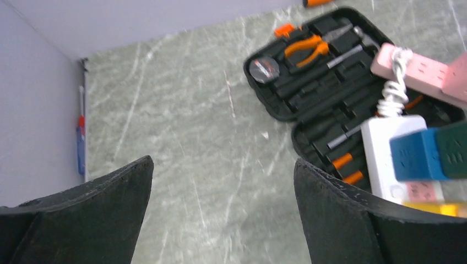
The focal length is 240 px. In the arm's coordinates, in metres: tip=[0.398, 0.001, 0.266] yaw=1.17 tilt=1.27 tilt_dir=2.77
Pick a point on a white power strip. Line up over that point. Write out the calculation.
White power strip: at (383, 128)
Spot straight below the gripper: (243, 202)
Error right in the image ≈ 0.200 m
Error up in the image ≈ 0.092 m
Image right, in the arm's axes = (cos(yaw), sin(yaw)) = (cos(1.17), sin(1.17)) = (0.390, 0.921)
Image up, in the arm's axes = (-sin(yaw), cos(yaw)) = (-0.921, 0.390)
Move = error right × image right + error up × image up = 0.200 × (0.390, 0.921) + 0.092 × (-0.921, 0.390) = (-0.007, 0.220) m
Target = tip + move = (0.398, 0.001) + (-0.007, 0.220) = (0.391, 0.221) m
Distance to move = √((-0.007)² + 0.220²) = 0.220 m
Lined up before the move (within 0.02 m)? 0.220 ≥ 0.02, so no
